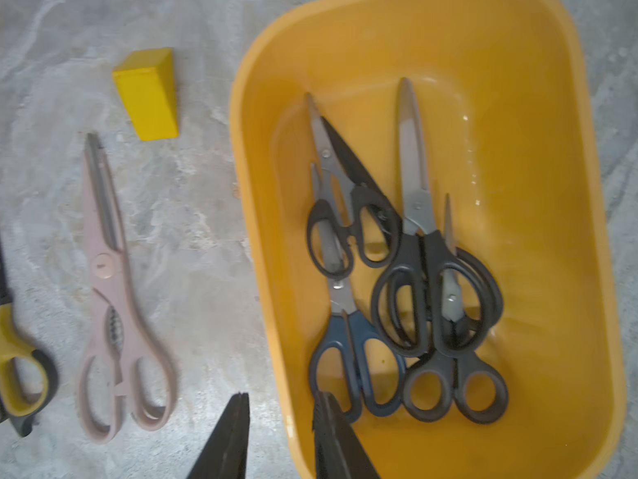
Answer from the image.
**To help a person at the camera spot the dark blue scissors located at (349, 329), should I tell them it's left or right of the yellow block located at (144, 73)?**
right

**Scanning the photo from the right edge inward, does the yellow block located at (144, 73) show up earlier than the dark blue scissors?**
no

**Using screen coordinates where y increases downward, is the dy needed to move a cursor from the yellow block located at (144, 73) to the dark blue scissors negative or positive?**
positive

